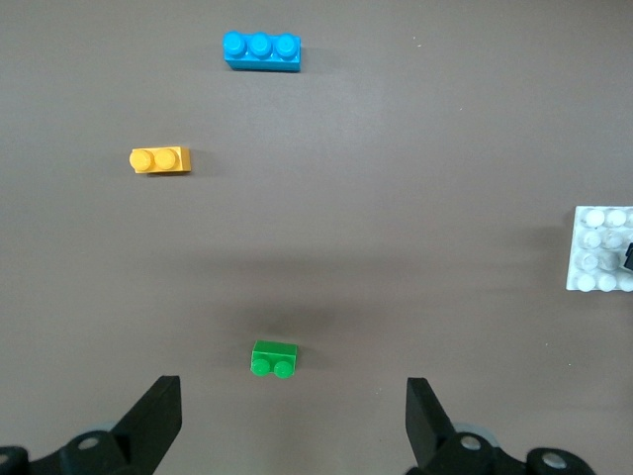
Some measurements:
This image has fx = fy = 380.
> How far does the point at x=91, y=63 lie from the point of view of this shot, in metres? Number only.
0.506
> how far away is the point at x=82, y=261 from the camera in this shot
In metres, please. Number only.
0.554
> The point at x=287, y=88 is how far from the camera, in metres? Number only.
0.519
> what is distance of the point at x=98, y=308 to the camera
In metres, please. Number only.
0.567
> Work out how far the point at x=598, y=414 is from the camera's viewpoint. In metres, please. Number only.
0.620
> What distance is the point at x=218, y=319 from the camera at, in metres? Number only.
0.575
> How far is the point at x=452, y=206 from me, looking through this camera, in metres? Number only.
0.553
